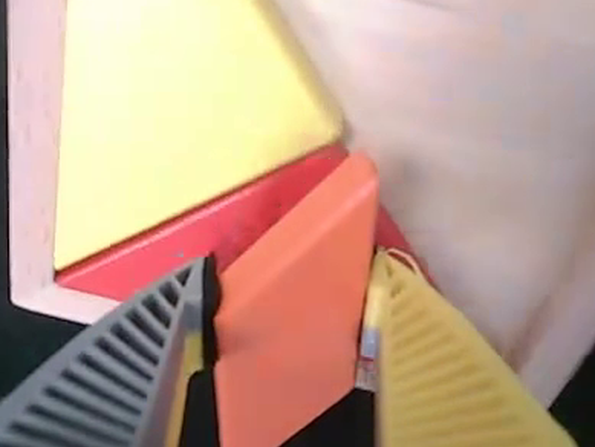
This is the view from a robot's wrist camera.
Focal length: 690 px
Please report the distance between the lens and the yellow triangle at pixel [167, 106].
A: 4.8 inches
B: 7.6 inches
A
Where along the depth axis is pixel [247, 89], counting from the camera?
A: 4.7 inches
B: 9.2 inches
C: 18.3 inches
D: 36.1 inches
A
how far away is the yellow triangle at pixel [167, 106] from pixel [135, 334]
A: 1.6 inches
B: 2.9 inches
A
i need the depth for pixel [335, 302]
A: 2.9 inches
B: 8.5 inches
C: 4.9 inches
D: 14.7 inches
C
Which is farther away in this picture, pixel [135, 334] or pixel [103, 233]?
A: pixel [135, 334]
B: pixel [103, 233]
B
